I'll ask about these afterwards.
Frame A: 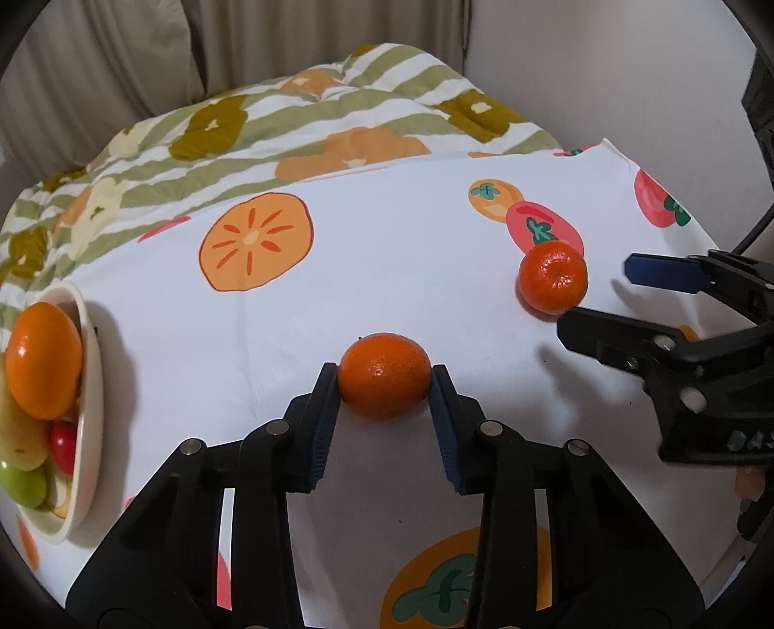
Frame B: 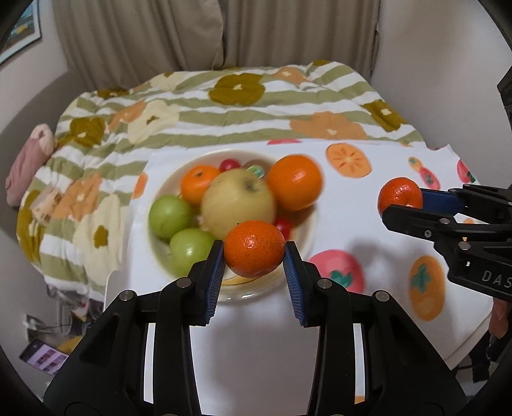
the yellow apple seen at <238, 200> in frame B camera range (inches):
6
